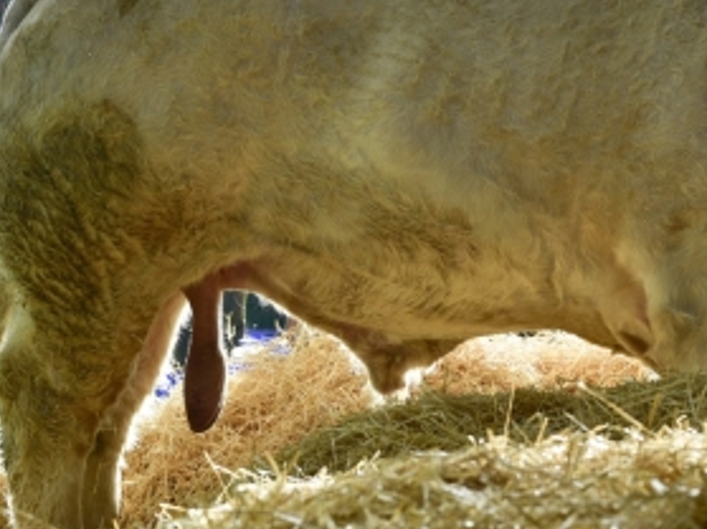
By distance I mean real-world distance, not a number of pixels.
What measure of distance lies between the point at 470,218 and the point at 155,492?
1372 millimetres

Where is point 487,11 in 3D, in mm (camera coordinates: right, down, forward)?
(315, -596, 4643)

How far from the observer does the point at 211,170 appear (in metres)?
4.67

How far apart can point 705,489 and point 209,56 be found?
2.86 m

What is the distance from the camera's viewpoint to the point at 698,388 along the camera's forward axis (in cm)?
343

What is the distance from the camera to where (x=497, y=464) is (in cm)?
240

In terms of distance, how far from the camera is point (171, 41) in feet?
15.6

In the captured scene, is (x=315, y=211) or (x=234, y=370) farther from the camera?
(x=234, y=370)

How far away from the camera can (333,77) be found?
4.66 meters

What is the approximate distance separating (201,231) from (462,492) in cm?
259

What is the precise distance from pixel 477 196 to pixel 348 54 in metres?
0.47

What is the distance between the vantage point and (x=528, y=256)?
180 inches

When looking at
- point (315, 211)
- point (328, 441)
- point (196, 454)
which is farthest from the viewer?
point (196, 454)

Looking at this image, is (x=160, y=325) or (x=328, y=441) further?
(x=160, y=325)

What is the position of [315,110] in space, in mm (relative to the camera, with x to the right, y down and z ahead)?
(-89, -362, 4654)

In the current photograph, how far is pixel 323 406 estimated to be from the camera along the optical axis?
5.62 metres

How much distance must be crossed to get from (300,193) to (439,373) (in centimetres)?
111

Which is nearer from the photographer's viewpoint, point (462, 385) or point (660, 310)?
point (660, 310)

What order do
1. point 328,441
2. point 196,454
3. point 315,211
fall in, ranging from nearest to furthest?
point 328,441 → point 315,211 → point 196,454

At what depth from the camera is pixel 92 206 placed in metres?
4.72

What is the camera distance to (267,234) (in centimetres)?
476

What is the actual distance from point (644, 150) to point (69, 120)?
4.51 ft

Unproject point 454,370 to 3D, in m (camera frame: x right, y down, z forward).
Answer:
(0.29, 0.30, 5.59)
